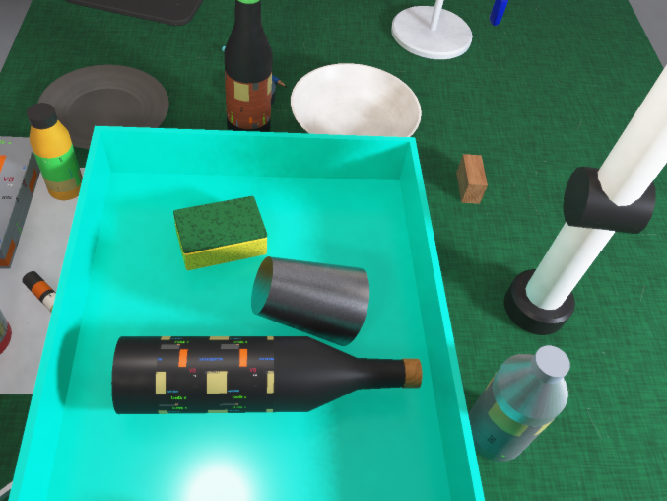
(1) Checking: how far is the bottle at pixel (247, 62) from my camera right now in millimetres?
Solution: 776 millimeters
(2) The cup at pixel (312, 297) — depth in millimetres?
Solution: 642 millimeters
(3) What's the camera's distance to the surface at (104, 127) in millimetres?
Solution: 781 millimeters
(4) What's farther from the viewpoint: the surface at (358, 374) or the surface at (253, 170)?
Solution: the surface at (253, 170)
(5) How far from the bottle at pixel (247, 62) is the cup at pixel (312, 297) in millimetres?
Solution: 316 millimeters
